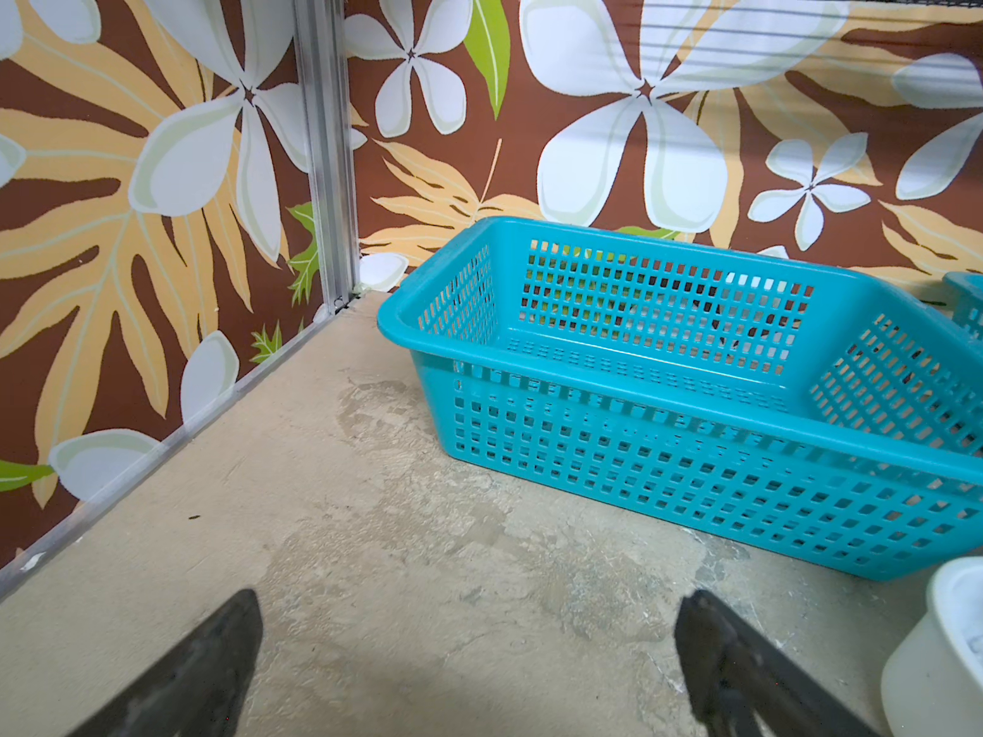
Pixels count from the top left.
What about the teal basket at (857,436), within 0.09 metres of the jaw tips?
No
